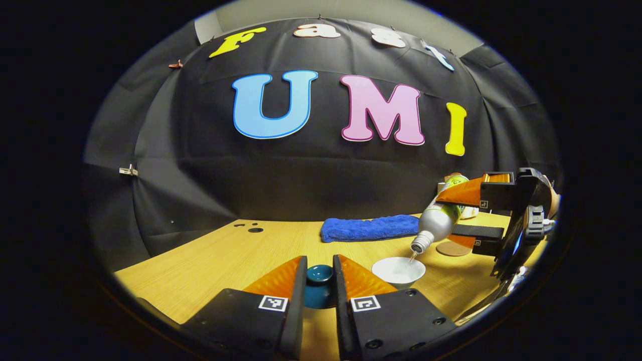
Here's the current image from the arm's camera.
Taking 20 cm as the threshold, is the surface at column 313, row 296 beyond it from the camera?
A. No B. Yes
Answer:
A
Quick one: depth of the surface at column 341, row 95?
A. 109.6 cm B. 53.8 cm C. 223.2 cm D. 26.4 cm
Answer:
B
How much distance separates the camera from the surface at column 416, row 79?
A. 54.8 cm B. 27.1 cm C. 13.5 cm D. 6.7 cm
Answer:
A
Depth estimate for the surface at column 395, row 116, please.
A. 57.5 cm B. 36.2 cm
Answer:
A
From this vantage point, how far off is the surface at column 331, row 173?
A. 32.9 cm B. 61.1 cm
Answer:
B
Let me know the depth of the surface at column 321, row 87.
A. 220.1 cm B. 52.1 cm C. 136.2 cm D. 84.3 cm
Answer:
B
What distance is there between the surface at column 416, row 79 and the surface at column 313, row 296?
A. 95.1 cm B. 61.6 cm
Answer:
A
